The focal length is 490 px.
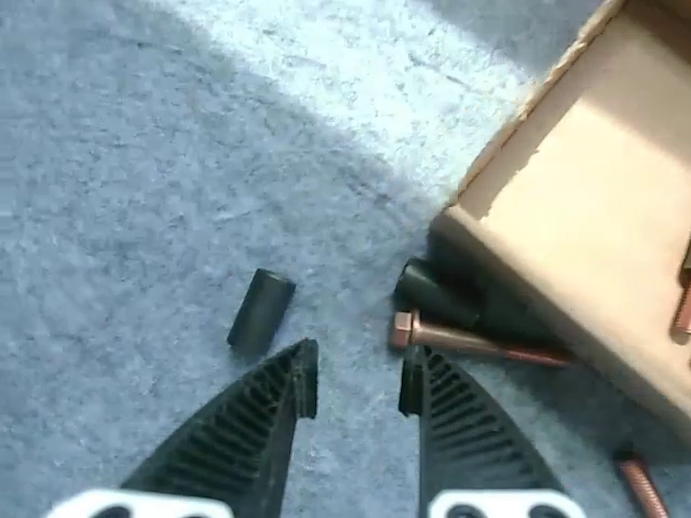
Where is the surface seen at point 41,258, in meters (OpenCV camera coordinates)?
(-0.141, -0.001, 0.218)

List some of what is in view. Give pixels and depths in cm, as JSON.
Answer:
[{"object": "sleeve", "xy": [432, 292], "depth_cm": 19.8}, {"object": "carpet", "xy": [131, 162], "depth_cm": 22.0}, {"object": "bolt", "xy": [475, 343], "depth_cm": 20.2}]

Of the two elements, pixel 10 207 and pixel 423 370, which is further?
pixel 10 207

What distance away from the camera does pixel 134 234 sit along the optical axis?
0.22 m

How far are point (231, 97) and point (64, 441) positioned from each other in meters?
0.17

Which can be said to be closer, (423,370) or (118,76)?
(423,370)

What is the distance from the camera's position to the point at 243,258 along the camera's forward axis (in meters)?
0.22

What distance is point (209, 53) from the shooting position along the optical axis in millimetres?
224

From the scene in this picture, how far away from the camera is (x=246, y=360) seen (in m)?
0.21

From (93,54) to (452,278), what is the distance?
193 mm

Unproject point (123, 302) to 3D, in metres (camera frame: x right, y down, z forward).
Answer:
(-0.103, 0.019, 0.216)

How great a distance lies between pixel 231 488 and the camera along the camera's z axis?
0.259 feet

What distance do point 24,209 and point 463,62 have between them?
0.21 m

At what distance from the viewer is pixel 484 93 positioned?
21.9 cm

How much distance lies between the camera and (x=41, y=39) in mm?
226

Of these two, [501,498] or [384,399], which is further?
[384,399]

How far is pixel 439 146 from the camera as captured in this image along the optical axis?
0.22 m

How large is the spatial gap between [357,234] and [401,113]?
5.8cm
